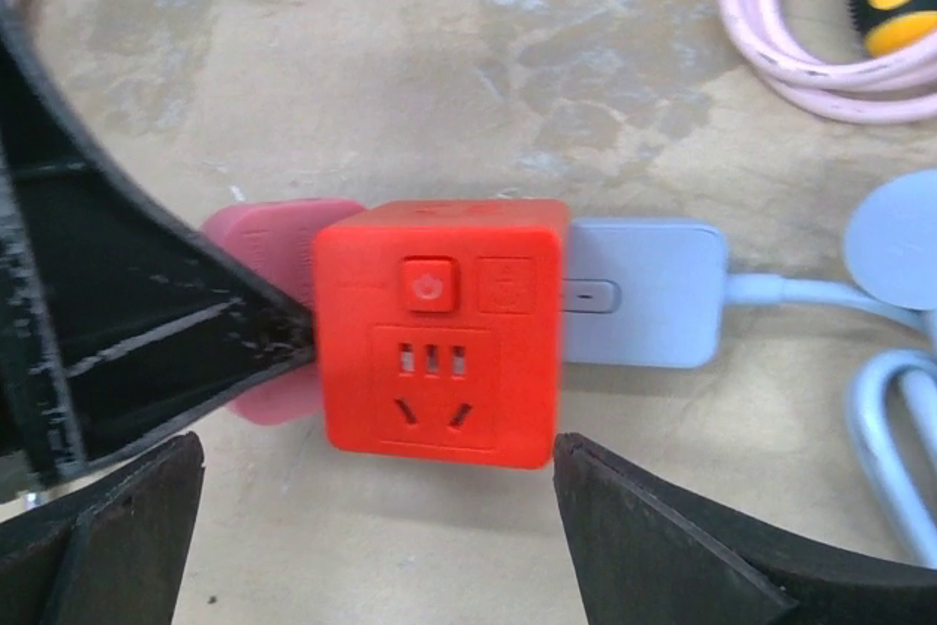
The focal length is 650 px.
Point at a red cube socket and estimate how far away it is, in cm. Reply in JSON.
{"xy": [437, 272], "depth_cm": 14.5}
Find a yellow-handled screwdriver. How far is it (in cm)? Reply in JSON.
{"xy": [891, 23], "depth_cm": 18.9}
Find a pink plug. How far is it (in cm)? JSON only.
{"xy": [262, 230], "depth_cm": 17.8}
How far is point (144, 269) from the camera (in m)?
0.146
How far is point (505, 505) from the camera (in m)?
0.227
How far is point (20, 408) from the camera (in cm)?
11.9
